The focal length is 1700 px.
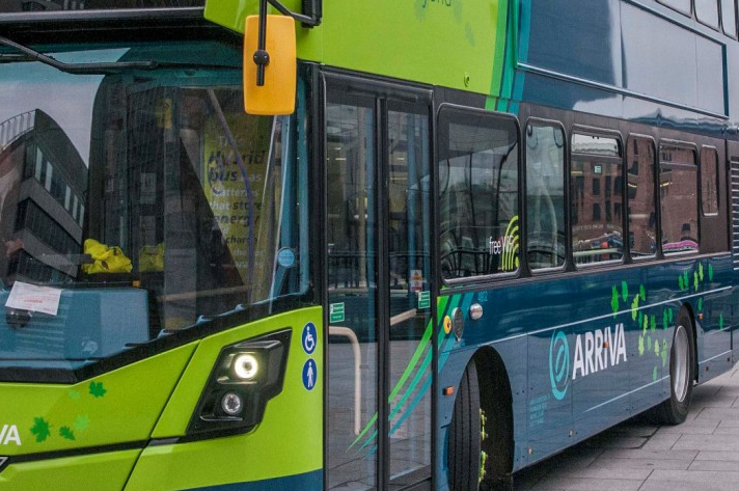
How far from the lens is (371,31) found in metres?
7.51

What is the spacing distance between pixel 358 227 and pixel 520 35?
8.57 ft

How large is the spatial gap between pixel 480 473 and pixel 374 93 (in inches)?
91.5

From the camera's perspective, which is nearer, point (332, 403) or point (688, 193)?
point (332, 403)

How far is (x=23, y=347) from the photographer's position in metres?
6.57

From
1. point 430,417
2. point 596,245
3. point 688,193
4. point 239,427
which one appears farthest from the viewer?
point 688,193

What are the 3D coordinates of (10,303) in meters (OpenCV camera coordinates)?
(-1.36, 0.22, 6.60)

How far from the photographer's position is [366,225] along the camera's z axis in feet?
24.5

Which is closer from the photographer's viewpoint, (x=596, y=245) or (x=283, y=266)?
(x=283, y=266)

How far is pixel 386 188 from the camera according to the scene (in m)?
7.71

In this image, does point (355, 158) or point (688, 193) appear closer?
point (355, 158)

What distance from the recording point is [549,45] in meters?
10.1

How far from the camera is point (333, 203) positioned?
7.13 metres

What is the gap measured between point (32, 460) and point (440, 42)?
3006mm

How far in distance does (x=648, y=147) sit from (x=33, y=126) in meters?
6.60

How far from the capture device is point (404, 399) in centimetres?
781

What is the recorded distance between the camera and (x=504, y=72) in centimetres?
932

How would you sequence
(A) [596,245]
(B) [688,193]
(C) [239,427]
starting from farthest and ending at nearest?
(B) [688,193] > (A) [596,245] > (C) [239,427]

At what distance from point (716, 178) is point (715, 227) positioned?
1.42 feet

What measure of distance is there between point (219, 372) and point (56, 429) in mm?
645

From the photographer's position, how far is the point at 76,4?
6581 millimetres

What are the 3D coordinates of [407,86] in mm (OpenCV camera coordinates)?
(177, -744, 7939)

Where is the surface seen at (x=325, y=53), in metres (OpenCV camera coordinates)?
(-0.18, -0.80, 7.05)
